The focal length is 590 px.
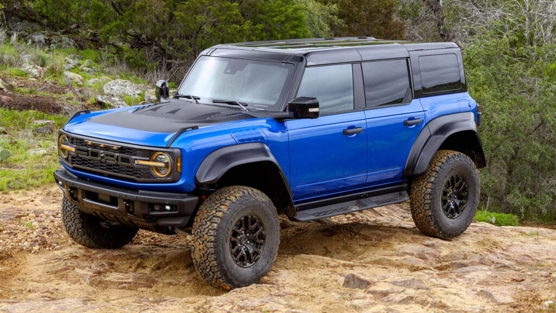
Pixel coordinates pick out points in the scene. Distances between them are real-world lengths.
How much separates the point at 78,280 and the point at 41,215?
2143mm

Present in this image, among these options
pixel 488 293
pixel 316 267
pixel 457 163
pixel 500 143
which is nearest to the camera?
pixel 488 293

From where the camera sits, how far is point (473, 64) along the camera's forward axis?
45.9 feet

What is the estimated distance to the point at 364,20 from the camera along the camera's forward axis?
23641mm

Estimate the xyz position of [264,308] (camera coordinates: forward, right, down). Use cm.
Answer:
(427, -10, 110)

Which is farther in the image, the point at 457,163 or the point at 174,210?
the point at 457,163

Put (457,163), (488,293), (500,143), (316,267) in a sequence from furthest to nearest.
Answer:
(500,143) → (457,163) → (316,267) → (488,293)

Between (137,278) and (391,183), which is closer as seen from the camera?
(137,278)

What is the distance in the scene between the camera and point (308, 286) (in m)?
4.86

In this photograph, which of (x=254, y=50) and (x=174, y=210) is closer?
(x=174, y=210)

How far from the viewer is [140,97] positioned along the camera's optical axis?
13.3 meters

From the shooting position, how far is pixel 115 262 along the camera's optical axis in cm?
563

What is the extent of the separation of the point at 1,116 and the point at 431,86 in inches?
319

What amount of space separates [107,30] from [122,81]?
120 inches

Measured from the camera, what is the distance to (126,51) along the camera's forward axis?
645 inches

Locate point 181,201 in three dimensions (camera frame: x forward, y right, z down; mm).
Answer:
(4496, -738, 343)

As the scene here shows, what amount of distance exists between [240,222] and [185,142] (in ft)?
2.80

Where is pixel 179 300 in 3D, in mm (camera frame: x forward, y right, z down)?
(4570, -767, 1118)

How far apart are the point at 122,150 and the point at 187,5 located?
1202 centimetres

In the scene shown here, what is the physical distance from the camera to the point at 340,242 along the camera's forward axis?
6.54 metres

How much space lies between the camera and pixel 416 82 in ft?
20.9

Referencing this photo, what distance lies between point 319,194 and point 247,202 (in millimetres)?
1093

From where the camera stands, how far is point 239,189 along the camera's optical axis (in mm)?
4887
